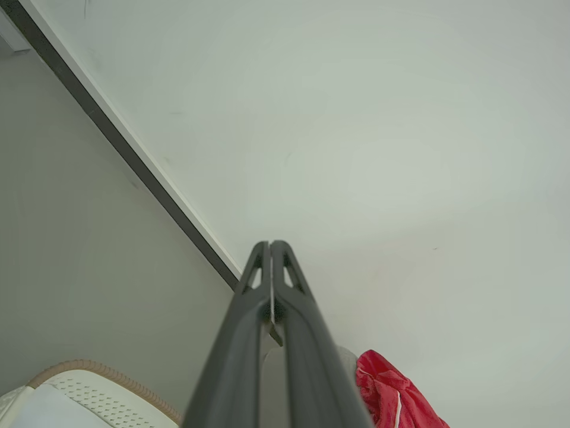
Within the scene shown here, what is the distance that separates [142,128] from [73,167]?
17.2cm

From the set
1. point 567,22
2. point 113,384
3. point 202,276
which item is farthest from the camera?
point 202,276

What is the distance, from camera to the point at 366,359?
68.4cm

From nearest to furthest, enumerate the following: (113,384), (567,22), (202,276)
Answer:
(113,384)
(567,22)
(202,276)

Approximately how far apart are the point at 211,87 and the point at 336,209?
0.398 meters

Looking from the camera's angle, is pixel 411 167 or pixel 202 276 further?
pixel 202 276

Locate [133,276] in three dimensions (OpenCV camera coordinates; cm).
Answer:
(-32.2, 13.2, 59.1)

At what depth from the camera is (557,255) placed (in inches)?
29.65

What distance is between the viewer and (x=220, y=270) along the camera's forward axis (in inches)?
33.72

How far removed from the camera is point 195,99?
615mm

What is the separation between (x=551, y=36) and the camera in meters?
0.527

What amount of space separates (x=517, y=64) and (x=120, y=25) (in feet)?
2.477

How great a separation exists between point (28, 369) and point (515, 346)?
126.8 centimetres

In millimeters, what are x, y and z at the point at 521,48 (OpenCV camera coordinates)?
(426, -299, 541)

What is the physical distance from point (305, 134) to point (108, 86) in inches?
17.28

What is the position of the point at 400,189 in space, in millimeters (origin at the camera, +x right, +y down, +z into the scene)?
(268, -57, 696)

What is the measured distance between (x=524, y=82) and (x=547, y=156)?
175mm

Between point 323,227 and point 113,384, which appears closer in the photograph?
point 113,384

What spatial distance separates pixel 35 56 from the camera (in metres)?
0.562

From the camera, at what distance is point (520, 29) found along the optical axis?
1.725ft

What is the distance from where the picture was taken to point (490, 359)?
0.986m

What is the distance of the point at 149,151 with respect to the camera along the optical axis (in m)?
0.679
